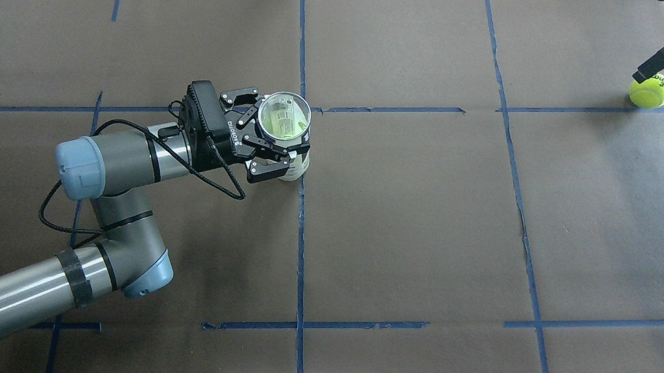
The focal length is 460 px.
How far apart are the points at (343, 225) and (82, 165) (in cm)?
44.1
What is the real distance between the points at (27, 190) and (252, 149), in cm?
47.6
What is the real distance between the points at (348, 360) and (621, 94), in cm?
74.1
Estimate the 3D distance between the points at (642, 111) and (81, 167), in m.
0.994
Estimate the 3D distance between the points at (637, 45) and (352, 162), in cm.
65.8
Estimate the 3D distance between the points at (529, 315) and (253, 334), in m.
0.462
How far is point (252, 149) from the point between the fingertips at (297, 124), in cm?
9.2
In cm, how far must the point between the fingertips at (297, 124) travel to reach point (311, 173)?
17.2
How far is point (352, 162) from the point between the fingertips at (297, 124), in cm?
19.5
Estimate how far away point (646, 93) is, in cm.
86.4
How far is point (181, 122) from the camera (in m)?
0.584
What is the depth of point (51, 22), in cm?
97.2
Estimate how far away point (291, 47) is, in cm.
94.5
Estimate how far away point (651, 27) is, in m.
0.976
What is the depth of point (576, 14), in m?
0.981
